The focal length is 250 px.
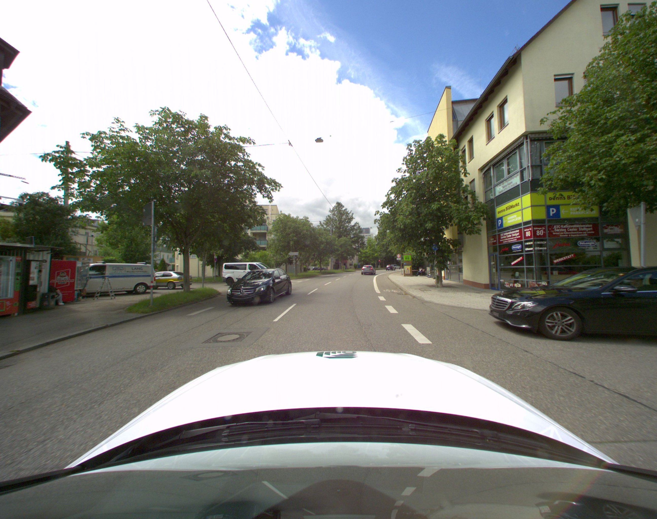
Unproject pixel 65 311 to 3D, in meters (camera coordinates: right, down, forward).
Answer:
(-10.47, 2.05, 9.62)

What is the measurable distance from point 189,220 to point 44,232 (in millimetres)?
9936

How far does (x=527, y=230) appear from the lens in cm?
1193

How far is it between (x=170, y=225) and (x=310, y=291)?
9.45 m

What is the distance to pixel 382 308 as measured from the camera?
346 inches

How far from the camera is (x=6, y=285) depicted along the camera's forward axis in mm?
8080

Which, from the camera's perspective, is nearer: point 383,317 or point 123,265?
point 383,317

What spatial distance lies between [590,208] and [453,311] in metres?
7.38

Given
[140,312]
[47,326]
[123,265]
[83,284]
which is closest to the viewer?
[47,326]

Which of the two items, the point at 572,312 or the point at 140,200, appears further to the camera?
the point at 140,200

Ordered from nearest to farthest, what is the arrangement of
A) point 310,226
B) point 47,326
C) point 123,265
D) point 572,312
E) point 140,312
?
point 572,312
point 47,326
point 140,312
point 123,265
point 310,226

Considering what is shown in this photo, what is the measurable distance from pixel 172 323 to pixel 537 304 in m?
9.36

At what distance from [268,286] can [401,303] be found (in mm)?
5551

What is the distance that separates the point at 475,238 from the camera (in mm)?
16594

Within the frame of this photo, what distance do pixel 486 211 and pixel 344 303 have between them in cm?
1172

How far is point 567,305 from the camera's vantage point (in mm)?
4814

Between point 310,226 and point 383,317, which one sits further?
point 310,226

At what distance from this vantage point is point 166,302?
10.5 m

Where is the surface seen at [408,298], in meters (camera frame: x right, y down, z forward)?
(3.61, 1.93, 11.79)

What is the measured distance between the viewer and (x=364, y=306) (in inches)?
364

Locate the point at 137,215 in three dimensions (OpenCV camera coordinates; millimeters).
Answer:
(-8984, -1931, 11256)

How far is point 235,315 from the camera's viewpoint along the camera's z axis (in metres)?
7.93

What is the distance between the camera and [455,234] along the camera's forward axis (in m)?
18.6
